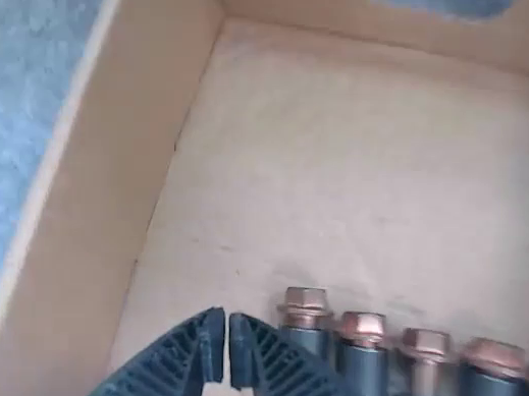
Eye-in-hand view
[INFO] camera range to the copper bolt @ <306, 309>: 18 cm
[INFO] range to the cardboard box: 21 cm
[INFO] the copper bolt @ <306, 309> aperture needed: 2 cm
